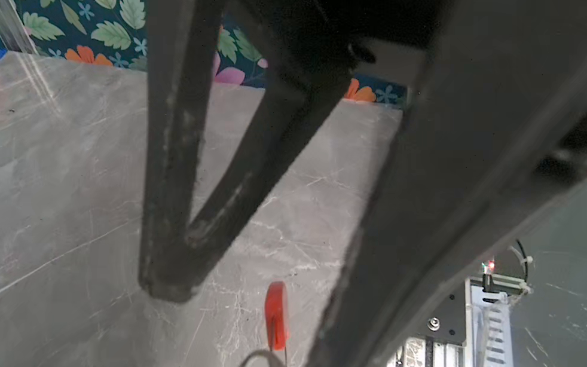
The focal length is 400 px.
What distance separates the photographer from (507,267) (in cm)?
47.1

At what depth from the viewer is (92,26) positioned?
747 millimetres

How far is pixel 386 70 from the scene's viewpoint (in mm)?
112

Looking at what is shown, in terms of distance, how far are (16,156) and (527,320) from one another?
0.695 m

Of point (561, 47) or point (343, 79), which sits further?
point (343, 79)

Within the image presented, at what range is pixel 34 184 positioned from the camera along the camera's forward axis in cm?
54.4

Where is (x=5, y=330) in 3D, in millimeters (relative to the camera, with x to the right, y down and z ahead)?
(-318, 152, 412)

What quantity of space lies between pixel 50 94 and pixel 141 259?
2.298ft

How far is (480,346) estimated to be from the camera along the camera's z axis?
0.412 meters

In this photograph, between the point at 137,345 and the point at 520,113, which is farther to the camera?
the point at 137,345

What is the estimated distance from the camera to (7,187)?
1.769 ft

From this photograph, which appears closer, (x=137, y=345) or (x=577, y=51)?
(x=577, y=51)

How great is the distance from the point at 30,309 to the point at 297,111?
0.459m

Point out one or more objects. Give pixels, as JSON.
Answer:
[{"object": "keyring", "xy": [275, 314]}]

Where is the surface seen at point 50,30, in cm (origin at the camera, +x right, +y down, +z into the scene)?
(-45.1, -25.8, 77.0)

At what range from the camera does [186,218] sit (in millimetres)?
89

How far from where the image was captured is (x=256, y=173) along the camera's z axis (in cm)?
10.9

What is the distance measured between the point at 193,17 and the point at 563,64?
0.059 metres
